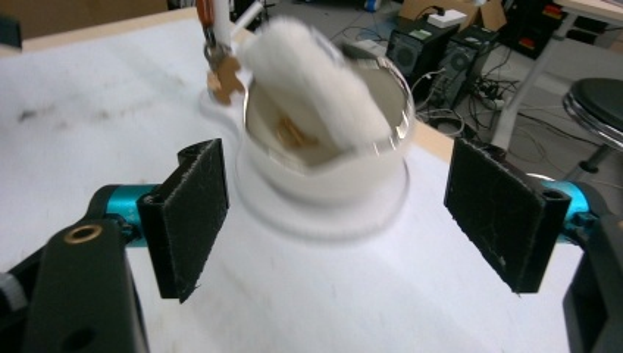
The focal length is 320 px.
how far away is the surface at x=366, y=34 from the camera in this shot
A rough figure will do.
89 inches.

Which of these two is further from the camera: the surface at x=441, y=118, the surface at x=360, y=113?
The surface at x=441, y=118.

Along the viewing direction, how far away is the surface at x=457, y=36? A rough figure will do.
57 inches.

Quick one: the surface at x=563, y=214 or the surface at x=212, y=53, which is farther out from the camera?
The surface at x=212, y=53.

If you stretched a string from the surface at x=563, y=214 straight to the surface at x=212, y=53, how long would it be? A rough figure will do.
12 inches.

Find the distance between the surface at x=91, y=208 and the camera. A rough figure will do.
3 inches.

